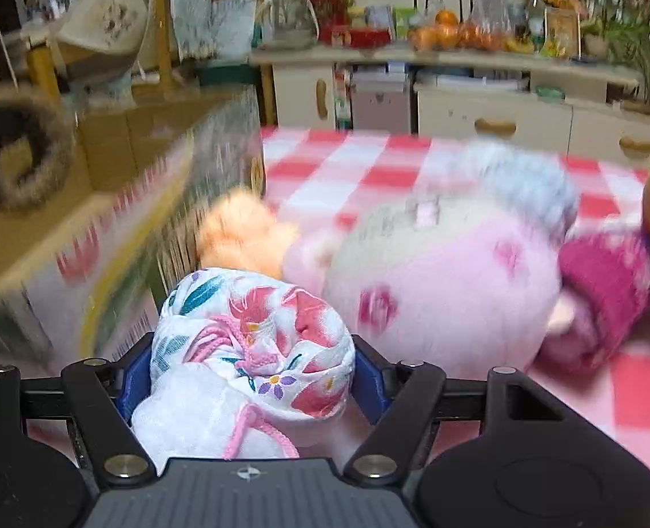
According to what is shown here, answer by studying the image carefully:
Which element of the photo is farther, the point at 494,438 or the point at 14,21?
the point at 14,21

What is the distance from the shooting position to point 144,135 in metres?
0.381

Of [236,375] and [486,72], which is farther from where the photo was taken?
[486,72]

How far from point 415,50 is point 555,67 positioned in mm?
436

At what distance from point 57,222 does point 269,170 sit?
23.1 centimetres

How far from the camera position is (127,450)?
0.062 metres

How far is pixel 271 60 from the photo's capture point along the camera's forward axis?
1.328 metres

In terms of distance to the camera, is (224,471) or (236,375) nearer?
(224,471)

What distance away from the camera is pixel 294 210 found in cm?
35.2

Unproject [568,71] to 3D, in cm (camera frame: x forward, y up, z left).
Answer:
(100.0, 53.5, -73.4)

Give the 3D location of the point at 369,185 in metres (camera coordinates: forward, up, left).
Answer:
(0.383, 0.071, -0.041)

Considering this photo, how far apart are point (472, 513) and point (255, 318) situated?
8.6 centimetres

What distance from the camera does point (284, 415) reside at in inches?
4.50

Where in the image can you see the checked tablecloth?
(649, 409)

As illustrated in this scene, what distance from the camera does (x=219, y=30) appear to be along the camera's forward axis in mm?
1494

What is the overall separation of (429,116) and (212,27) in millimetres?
918

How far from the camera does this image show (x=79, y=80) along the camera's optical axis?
1365mm

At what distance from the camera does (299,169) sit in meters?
0.424
